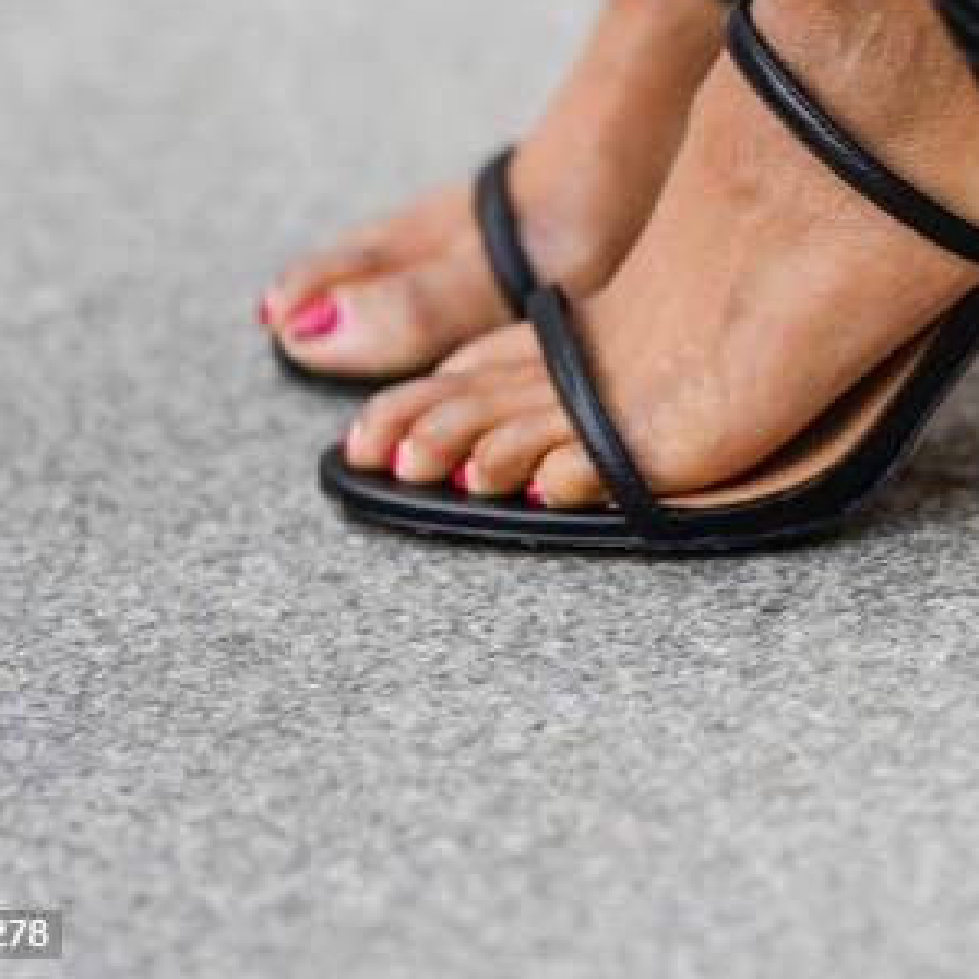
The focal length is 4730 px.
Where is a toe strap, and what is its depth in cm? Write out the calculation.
Position in the image: (591, 410)
Edges: (535, 293), (649, 535)
Span in pixels = sqrt((649 - 535)^2 + (535 - 293)^2) = 268 px
True span ≈ 5.3 cm
Distance from the camera = focal length * true span / span in pixels = 4730 * 5.3 / 268 = 93.5 cm
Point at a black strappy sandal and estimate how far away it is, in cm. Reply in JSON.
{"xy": [902, 381], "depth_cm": 92.9}
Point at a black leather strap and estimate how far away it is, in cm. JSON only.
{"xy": [862, 158], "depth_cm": 90.5}
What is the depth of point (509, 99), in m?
1.19
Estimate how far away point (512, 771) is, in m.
0.86
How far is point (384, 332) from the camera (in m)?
1.01
